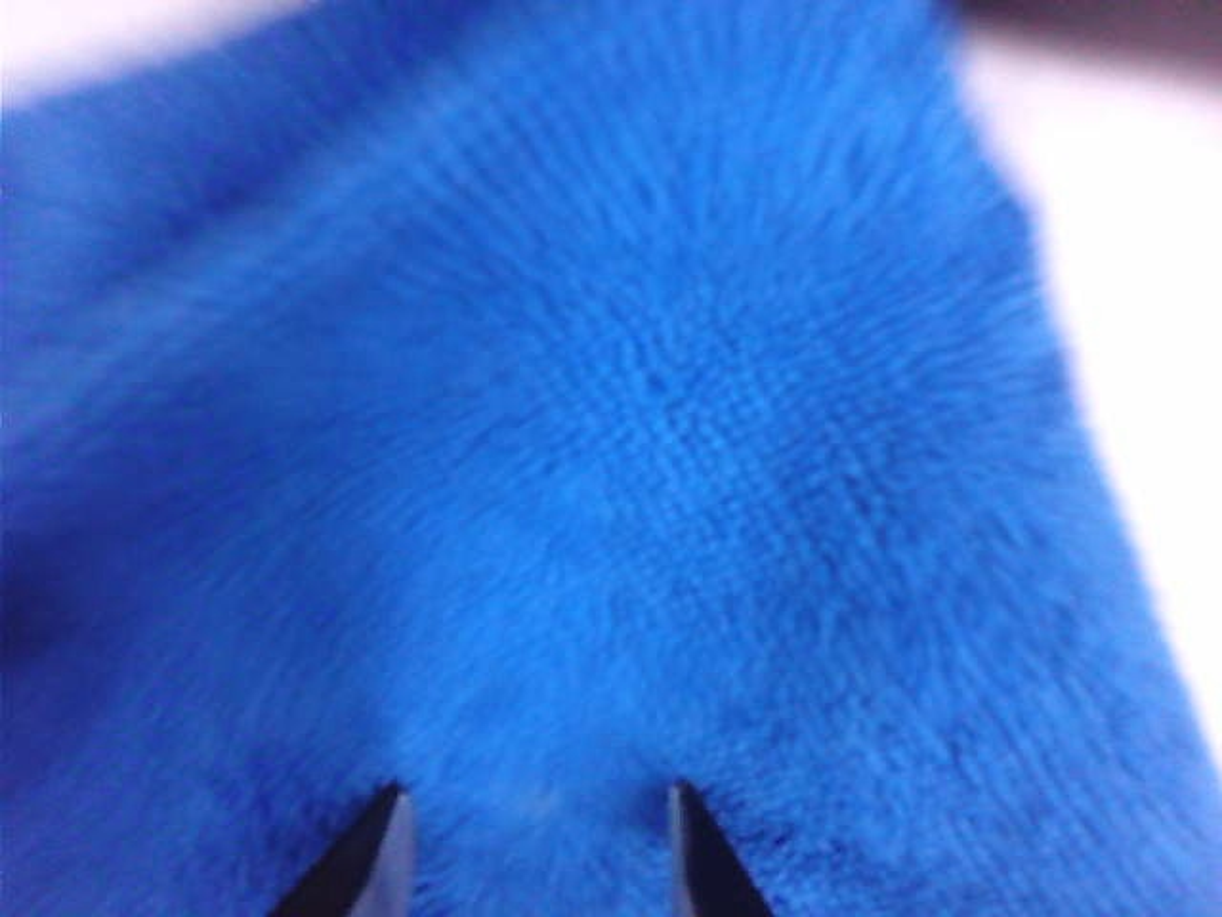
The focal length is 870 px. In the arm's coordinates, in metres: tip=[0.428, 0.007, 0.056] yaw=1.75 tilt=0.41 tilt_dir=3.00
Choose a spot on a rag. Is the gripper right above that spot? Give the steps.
Rag: pixel (631, 423)
Going straight down, the gripper lands at: (536, 701)
Error right in the picture ≈ 0.013 m
Error up in the picture ≈ 0.038 m
Picture right, in the arm's axes = (cos(yaw), sin(yaw)) = (cos(1.75), sin(1.75)) = (-0.178, 0.984)
Picture up, in the arm's axes = (-sin(yaw), cos(yaw)) = (-0.984, -0.178)
Move = error right · picture right + error up · picture up = 0.013 · (-0.178, 0.984) + 0.038 · (-0.984, -0.178) = (-0.040, 0.006) m
Target = tip + move = (0.428, 0.007) + (-0.040, 0.006) = (0.388, 0.013) m
Length of the move = √((-0.040)² + 0.006²) = 0.040 m
Lined up (within 0.02 m)? 0.040 ≥ 0.02, so no
